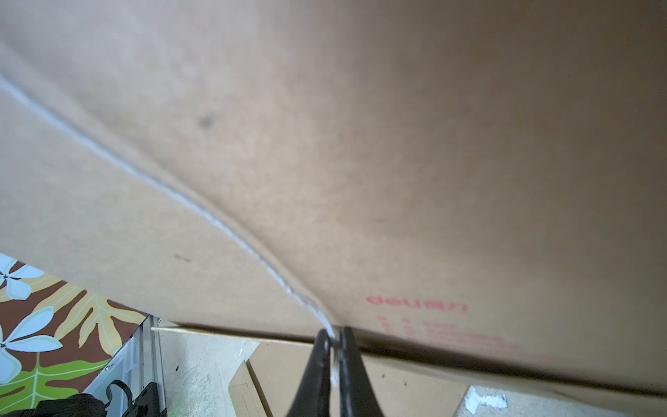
Distance of the surface at (134, 217) from the lens?
Answer: 0.06 meters.
Distance of the surface at (64, 206) from the lens?
Answer: 0.07 meters.
Distance of the surface at (120, 200) from the lens?
Answer: 0.06 meters.
Distance of the surface at (63, 176) from the lens?
Answer: 0.05 meters.
Distance of the surface at (195, 371) from the lens?
Answer: 0.40 meters.
Distance of the surface at (213, 365) from the lens?
Answer: 0.38 meters.
